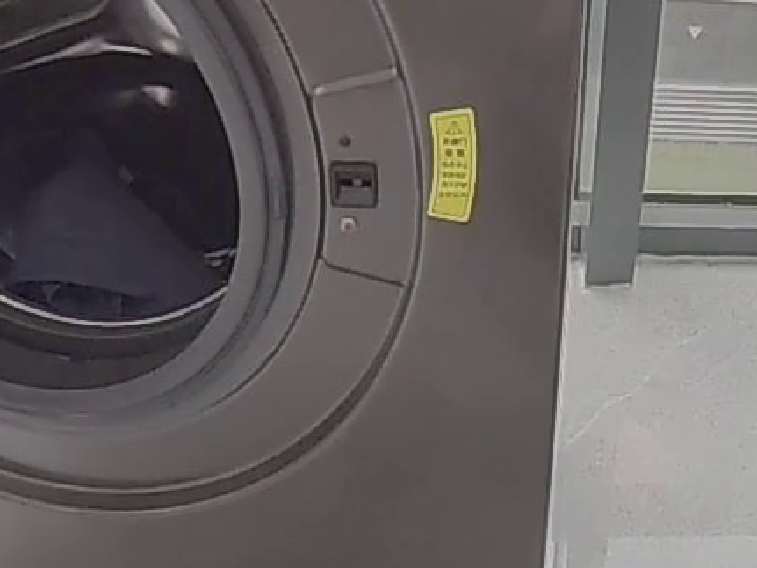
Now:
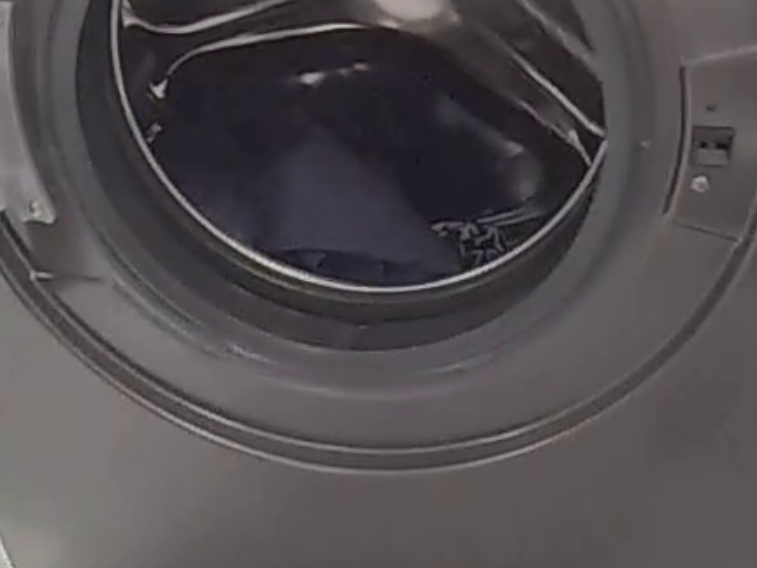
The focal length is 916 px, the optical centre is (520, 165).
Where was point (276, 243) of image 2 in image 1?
[14, 274]
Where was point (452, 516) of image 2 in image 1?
[176, 557]
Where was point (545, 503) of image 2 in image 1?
[264, 550]
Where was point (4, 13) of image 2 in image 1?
out of view
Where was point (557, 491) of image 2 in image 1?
[273, 539]
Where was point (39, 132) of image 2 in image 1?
out of view
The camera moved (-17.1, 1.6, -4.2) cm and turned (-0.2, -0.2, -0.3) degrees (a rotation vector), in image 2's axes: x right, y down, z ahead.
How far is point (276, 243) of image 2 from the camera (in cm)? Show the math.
In image 1: (14, 274)
Lens distortion: too large to triangulate
Depth ≈ 61.0 cm
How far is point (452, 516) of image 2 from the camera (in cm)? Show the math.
In image 1: (176, 557)
Lens distortion: too large to triangulate
Depth ≈ 57.5 cm
